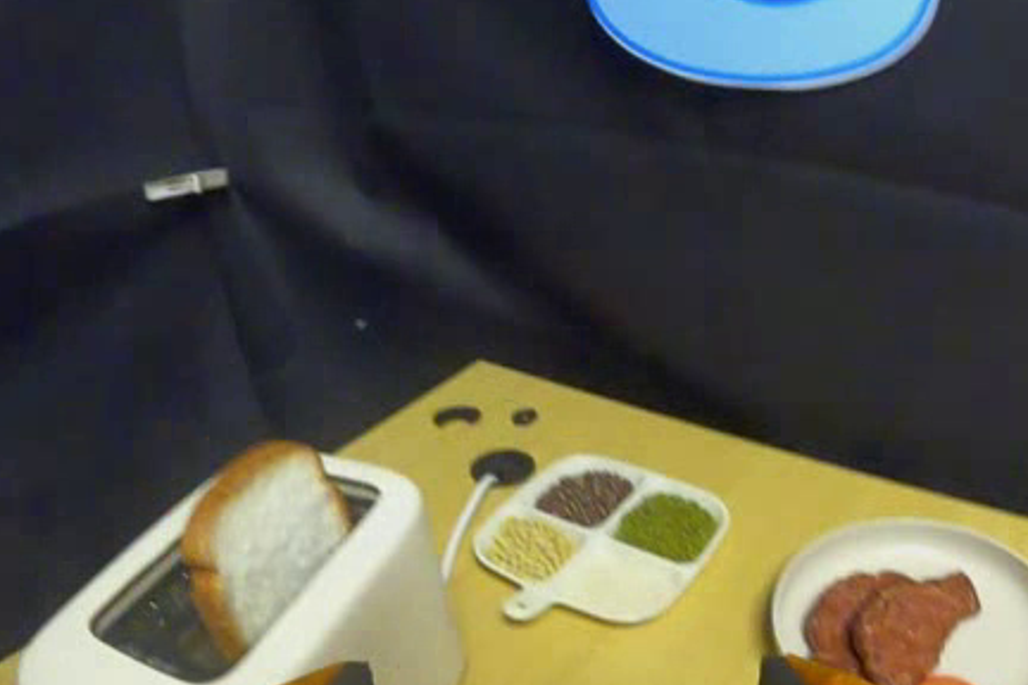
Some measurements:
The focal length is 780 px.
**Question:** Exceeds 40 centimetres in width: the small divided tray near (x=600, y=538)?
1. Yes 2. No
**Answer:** 2. No

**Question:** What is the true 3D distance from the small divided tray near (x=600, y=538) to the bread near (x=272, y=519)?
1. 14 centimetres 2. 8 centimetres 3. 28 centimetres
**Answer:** 3. 28 centimetres

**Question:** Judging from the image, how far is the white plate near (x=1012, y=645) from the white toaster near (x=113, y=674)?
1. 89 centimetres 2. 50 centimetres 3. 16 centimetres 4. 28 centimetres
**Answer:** 2. 50 centimetres

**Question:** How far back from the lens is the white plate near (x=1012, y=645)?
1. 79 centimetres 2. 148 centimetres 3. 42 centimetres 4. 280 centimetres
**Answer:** 3. 42 centimetres

